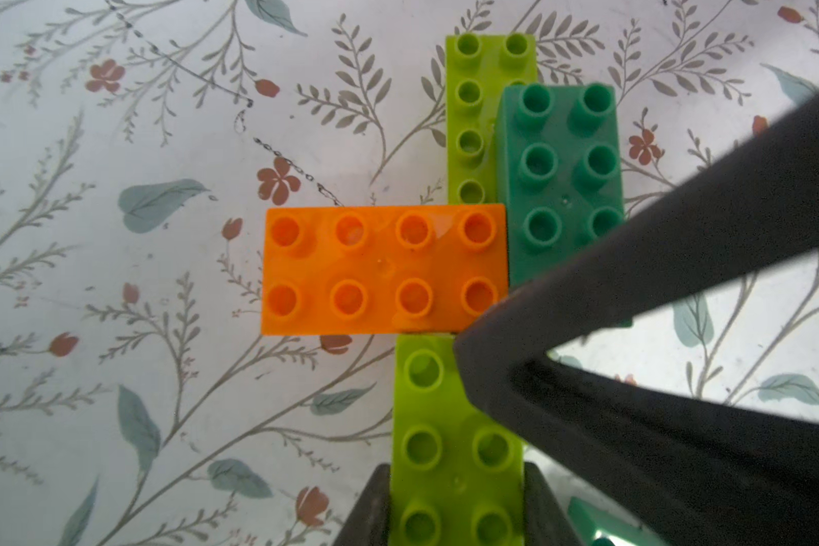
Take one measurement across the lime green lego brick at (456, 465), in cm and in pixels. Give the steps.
Real size ~ 2.9 cm
Endpoints: (391, 465), (522, 465)
Apparent size = 522 - 391 = 131 px
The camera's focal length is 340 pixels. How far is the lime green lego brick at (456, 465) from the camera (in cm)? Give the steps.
Depth = focal length * real size / apparent size = 340 * 2.9 / 131 = 7.5 cm
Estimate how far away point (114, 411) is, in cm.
11.7
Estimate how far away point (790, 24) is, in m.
0.138
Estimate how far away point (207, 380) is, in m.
0.118
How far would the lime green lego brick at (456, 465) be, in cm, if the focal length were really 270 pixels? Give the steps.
Depth = focal length * real size / apparent size = 270 * 2.9 / 131 = 6.0 cm
